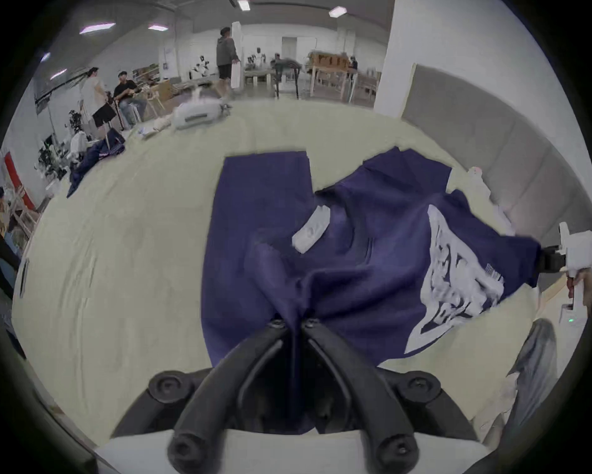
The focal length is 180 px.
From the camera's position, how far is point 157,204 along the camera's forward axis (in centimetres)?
23.4

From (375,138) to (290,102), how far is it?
43.3cm

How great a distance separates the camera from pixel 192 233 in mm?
208

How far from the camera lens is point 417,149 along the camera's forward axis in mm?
457

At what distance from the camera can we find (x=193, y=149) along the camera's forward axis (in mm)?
338

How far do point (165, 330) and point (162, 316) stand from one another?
0.054 feet

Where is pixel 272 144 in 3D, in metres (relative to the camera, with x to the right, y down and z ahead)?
(-0.051, -0.200, 0.352)

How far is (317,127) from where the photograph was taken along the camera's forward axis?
436mm

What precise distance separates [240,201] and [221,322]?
163 millimetres

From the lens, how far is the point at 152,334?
131 mm

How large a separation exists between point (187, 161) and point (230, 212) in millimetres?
200

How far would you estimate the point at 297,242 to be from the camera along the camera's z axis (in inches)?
7.76

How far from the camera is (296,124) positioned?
0.439 m

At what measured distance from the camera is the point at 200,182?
10.51 inches

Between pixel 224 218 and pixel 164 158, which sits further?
pixel 164 158

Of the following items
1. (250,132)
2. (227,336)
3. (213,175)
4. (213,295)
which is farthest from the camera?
(250,132)

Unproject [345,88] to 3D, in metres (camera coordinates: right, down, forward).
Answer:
(1.178, -3.528, 3.168)

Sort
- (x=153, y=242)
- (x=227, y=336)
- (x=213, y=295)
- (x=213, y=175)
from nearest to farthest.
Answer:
(x=227, y=336) → (x=213, y=295) → (x=153, y=242) → (x=213, y=175)

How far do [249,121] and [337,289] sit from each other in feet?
1.694

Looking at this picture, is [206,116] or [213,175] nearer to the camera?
[213,175]

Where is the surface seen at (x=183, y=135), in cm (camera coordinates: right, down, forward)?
(-32.4, -29.2, 39.3)

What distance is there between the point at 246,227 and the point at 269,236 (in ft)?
0.119
